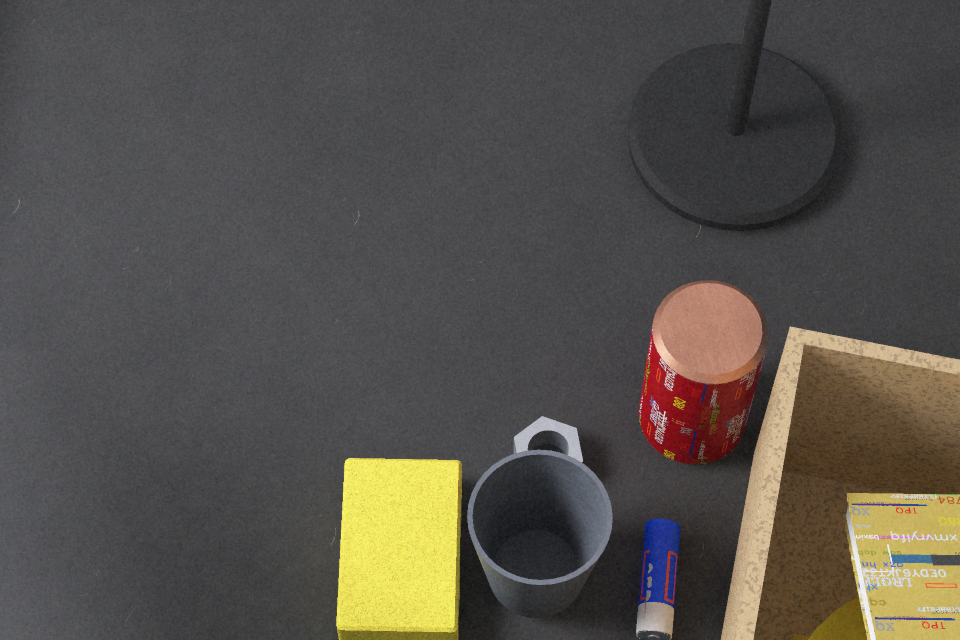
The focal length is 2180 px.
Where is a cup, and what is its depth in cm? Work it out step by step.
Pixel: (539, 529)
Edges: (514, 454), (573, 600)
Apparent size = √((573 - 514)² + (600 - 454)²) = 157 px
True size ≈ 9.1 cm
Depth = focal length × true size / apparent size = 2180 × 9.1 / 157 = 126.4 cm
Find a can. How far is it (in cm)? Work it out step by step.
Pixel: (702, 371)
Edges: (646, 363), (757, 381)
Apparent size = √((757 - 646)² + (381 - 363)²) = 112 px
True size ≈ 6.5 cm
Depth = focal length × true size / apparent size = 2180 × 6.5 / 112 = 126.5 cm
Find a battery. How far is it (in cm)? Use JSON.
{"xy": [658, 580], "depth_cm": 126.9}
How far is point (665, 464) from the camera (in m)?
1.33
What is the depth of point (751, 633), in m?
1.10
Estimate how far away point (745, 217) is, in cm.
138.6
